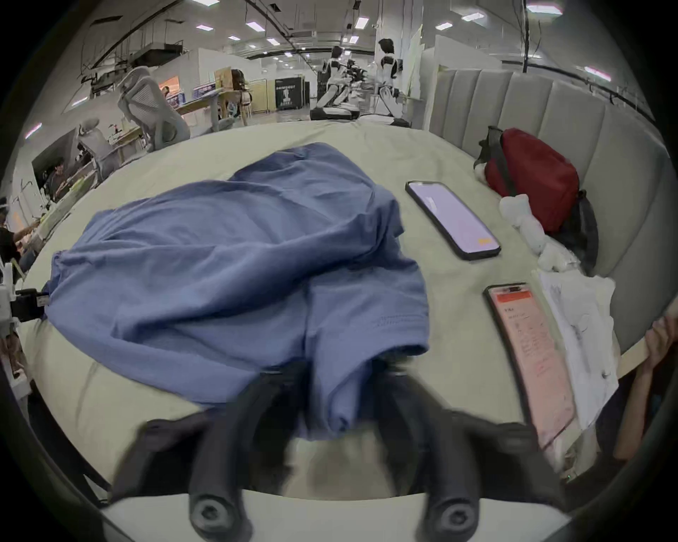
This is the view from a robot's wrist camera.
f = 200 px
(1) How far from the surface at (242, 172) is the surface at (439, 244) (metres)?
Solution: About 0.283 m.
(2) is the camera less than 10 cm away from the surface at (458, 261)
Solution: No.
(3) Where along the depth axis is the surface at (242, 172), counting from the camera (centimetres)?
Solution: About 25.0 cm.
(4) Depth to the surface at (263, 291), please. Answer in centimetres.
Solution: About 12.2 cm.
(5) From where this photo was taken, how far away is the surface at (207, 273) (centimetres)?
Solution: About 13.0 cm.
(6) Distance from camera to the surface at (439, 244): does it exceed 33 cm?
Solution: No.
